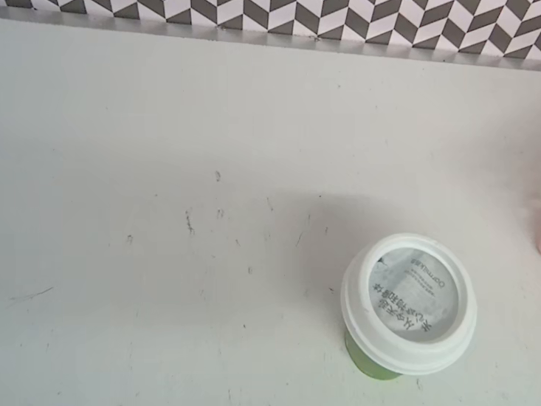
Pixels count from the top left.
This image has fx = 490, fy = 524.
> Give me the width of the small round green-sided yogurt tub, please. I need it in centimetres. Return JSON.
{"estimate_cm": 7.1}
